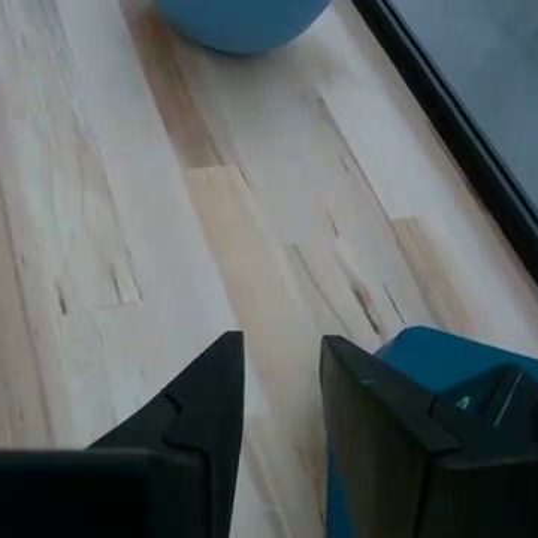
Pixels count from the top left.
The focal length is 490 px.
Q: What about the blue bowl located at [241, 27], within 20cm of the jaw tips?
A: Nope
